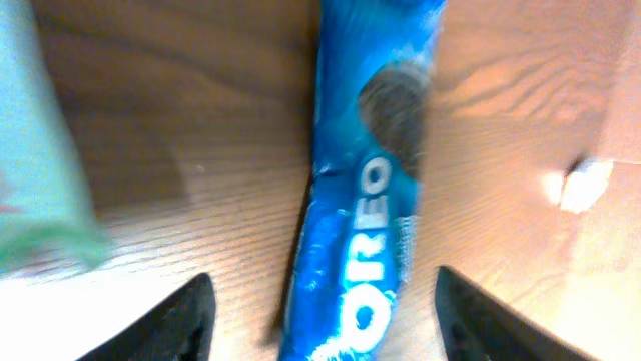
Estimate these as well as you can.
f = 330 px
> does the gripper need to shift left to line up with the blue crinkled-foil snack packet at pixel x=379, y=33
no
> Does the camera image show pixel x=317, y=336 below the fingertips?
yes
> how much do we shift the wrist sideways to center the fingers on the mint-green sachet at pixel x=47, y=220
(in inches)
3.3 inches to the left
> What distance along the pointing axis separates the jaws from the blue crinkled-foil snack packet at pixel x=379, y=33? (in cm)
7.5 centimetres
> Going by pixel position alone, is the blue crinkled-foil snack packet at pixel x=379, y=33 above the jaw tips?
yes
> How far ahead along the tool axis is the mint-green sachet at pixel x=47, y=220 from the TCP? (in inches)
0.5 inches
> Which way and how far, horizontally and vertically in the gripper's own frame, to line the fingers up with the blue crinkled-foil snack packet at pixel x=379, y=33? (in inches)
1.0 inches to the right, 2.8 inches up
